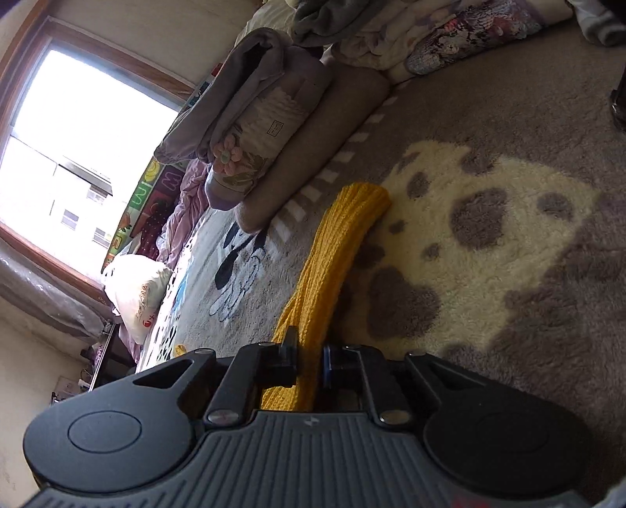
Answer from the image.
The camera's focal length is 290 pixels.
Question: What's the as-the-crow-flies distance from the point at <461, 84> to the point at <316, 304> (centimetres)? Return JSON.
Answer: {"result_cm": 16.4}

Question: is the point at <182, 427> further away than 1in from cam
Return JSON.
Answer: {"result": true}

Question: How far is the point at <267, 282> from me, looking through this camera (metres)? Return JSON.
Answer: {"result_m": 0.247}

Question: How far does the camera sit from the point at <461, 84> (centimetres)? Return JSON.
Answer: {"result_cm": 14.2}

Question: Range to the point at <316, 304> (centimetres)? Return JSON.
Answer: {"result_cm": 11.4}

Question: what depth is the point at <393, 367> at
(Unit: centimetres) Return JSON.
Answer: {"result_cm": 8.1}

